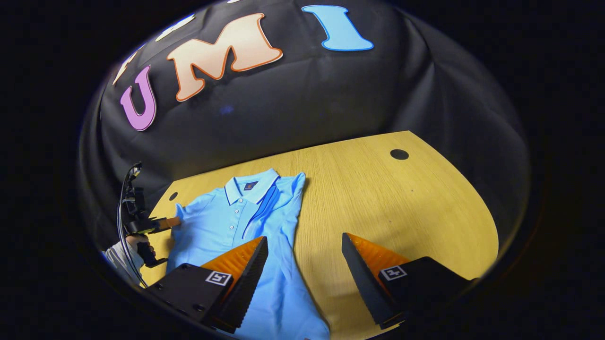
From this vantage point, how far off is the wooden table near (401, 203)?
24.7 centimeters.

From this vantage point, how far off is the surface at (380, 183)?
30.4 centimeters.

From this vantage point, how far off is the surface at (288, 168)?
43.5 centimeters.

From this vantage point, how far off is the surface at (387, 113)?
43.3 centimeters.

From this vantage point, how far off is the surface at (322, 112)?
41.9 centimeters.

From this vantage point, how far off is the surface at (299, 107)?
40.4 centimeters.

